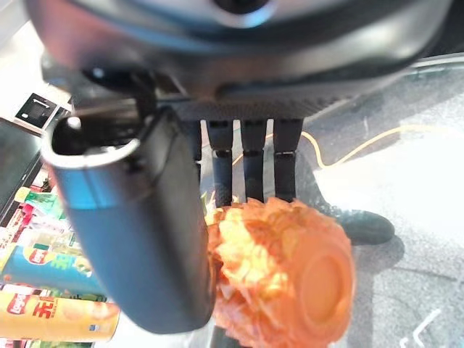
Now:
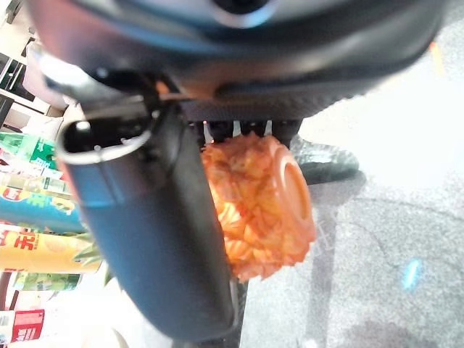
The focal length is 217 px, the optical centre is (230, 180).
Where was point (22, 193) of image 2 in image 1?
[48, 256]
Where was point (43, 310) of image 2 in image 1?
out of view
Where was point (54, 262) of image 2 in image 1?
[69, 330]
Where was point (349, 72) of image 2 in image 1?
on the gripper
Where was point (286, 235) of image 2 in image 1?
out of view
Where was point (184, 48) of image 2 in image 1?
on the gripper
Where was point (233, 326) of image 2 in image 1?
out of view
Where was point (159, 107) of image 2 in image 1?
on the gripper
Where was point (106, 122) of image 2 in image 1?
on the gripper
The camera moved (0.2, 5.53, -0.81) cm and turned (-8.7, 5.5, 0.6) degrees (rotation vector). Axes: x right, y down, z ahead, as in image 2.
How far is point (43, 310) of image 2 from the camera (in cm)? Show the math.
In image 1: out of view, so can't triangulate
Depth ≈ 43.6 cm
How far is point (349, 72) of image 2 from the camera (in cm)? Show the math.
In image 1: it moves with the camera, so can't triangulate
Depth ≈ 5.0 cm
